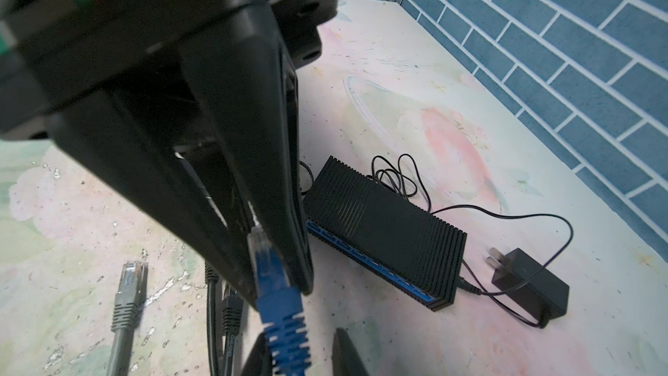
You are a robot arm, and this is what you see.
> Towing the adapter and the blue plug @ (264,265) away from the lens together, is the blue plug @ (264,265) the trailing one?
yes
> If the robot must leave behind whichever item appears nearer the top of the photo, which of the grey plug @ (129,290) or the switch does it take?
the grey plug
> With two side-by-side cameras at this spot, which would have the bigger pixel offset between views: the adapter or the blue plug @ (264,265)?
the blue plug
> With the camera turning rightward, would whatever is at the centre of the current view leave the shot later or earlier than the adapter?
earlier
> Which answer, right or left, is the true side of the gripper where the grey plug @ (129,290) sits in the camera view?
left
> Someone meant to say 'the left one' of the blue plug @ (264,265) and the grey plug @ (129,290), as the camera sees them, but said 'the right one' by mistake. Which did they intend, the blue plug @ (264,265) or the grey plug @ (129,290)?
the grey plug
